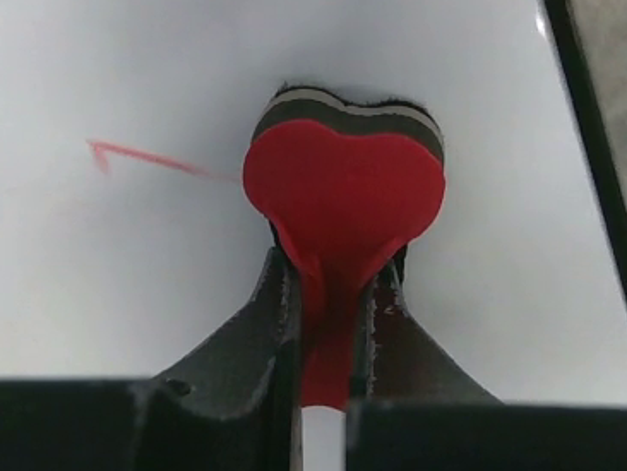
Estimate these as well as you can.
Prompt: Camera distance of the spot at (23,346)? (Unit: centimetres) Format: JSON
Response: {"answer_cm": 18.5}

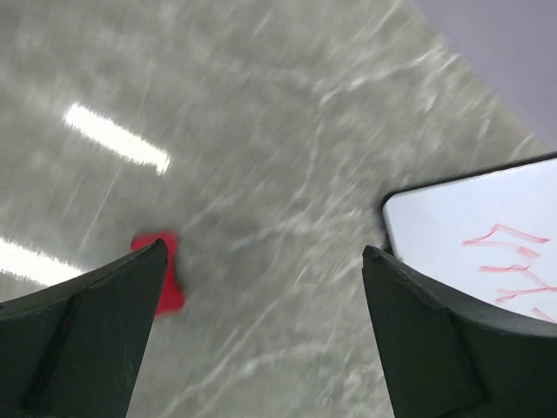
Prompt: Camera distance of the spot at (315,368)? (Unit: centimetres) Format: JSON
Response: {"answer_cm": 38.9}

